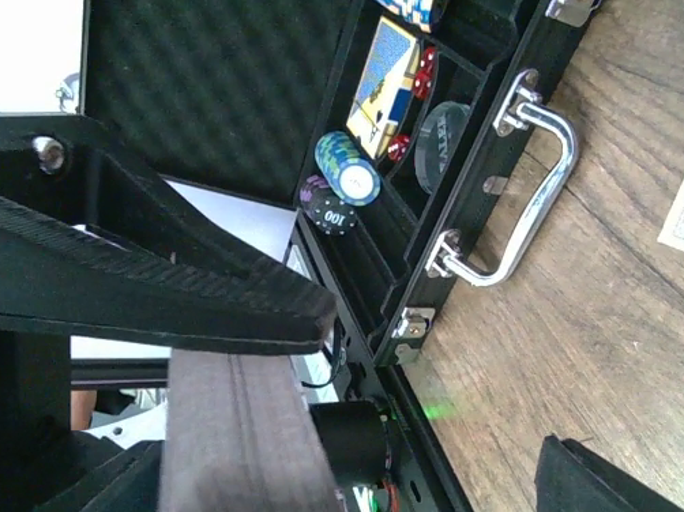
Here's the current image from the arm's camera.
(1) In this photo, does the spot at pixel (40,307) lie less than 0.1 meters from the point the shot was taken from? Yes or no?
Solution: Yes
(2) Tell me how far into the scene the spot at pixel (579,456) sits, measured from the camera. A rough figure will do.
Solution: About 0.08 meters
(3) Which of the two, the spot at pixel (29,350) or the spot at pixel (429,390), is further from the camera?
Solution: The spot at pixel (429,390)
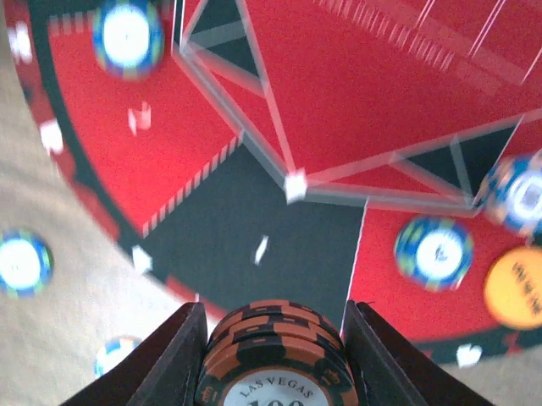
(4) In this photo, does the spot at pixel (218,353) lie less than 0.2 meters from the point the shot was taken from? Yes or no?
Solution: Yes
(5) Tell me how far into the scene the spot at pixel (506,333) sits, measured from the camera. A rough figure will do.
Solution: About 0.21 meters
(6) Which of the two, the spot at pixel (318,348) or the spot at pixel (392,286), is further from the camera?
Solution: The spot at pixel (392,286)
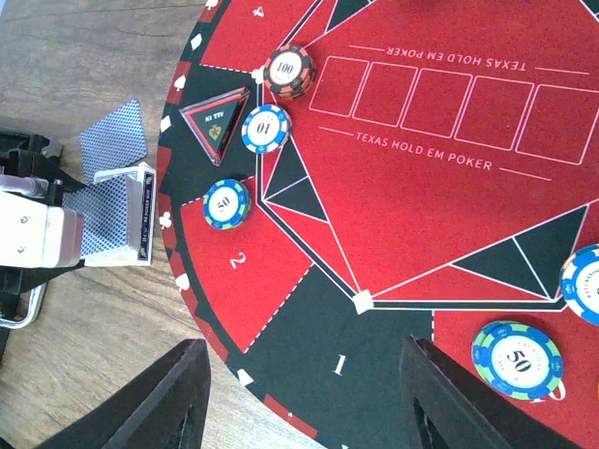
(7) In this photo, does the spot at pixel (230,312) lie less than 0.1 meters from the point the shot was taken from? Yes or no?
Solution: No
(8) Tell me how far into the scene the spot at pixel (313,192) sits, measured from the camera. A rough figure will do.
Solution: About 0.28 meters
(9) Which of the two, the spot at pixel (540,96) or the spot at pixel (77,426), is further from the camera?
Solution: The spot at pixel (540,96)
